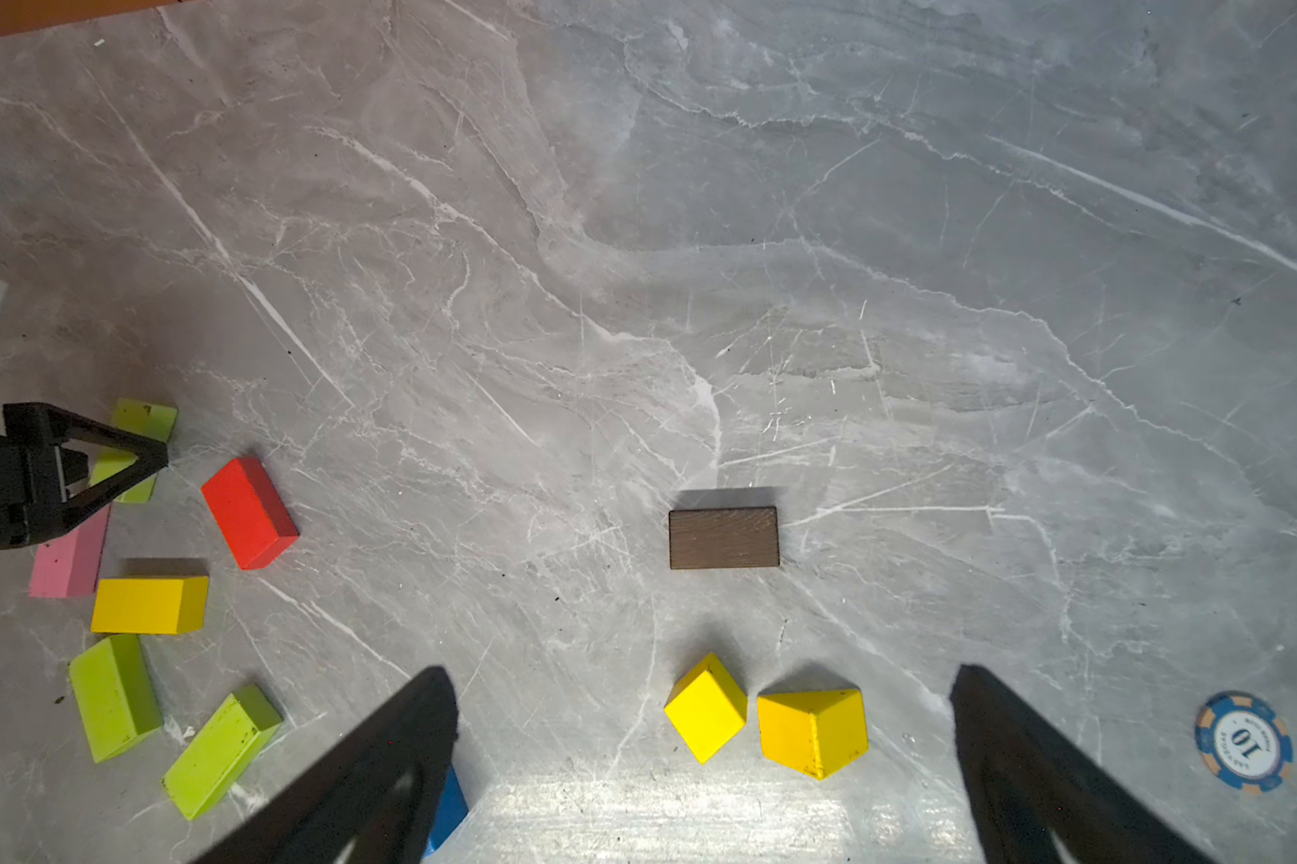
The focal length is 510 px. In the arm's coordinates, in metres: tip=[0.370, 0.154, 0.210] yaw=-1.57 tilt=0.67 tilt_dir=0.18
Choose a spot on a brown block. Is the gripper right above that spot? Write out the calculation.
Brown block: pixel (723, 539)
Spot straight below the gripper: (745, 570)
Gap right in the image ≈ -0.012 m
Gap up in the image ≈ 0.016 m
Image right, in the arm's axes = (cos(yaw), sin(yaw)) = (cos(-1.57), sin(-1.57)) = (0.001, -1.000)
Image up, in the arm's axes = (-sin(yaw), cos(yaw)) = (1.000, 0.001)
Move = gap right * image right + gap up * image up = -0.012 * (0.001, -1.000) + 0.016 * (1.000, 0.001) = (0.016, 0.012) m
Target = tip + move = (0.370, 0.154) + (0.016, 0.012) = (0.386, 0.166) m
Length of the move = sqrt(0.016^2 + 0.012^2) = 0.02000 m
Lined up (within 0.02 m)? 0.02000 >= 0.02, so no
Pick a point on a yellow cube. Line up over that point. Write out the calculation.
Yellow cube: pixel (705, 709)
Spot straight below the gripper: (745, 570)
Gap right in the image ≈ -0.020 m
Gap up in the image ≈ -0.060 m
Image right, in the arm's axes = (cos(yaw), sin(yaw)) = (cos(-1.57), sin(-1.57)) = (0.001, -1.000)
Image up, in the arm's axes = (-sin(yaw), cos(yaw)) = (1.000, 0.001)
Move = gap right * image right + gap up * image up = -0.020 * (0.001, -1.000) + (-0.060) * (1.000, 0.001) = (-0.060, 0.020) m
Target = tip + move = (0.370, 0.154) + (-0.060, 0.020) = (0.310, 0.174) m
Length of the move = sqrt((-0.060)^2 + 0.020^2) = 0.063 m
Lined up already (within 0.02 m)? 0.063 >= 0.02, so no
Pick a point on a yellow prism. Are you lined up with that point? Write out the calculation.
Yellow prism: pixel (813, 732)
Spot straight below the gripper: (745, 570)
Gap right in the image ≈ 0.032 m
Gap up in the image ≈ -0.068 m
Image right, in the arm's axes = (cos(yaw), sin(yaw)) = (cos(-1.57), sin(-1.57)) = (0.001, -1.000)
Image up, in the arm's axes = (-sin(yaw), cos(yaw)) = (1.000, 0.001)
Move = gap right * image right + gap up * image up = 0.032 * (0.001, -1.000) + (-0.068) * (1.000, 0.001) = (-0.068, -0.032) m
Target = tip + move = (0.370, 0.154) + (-0.068, -0.032) = (0.302, 0.122) m
Length of the move = sqrt((-0.068)^2 + (-0.032)^2) = 0.075 m
Lined up (within 0.02 m)? 0.075 >= 0.02, so no
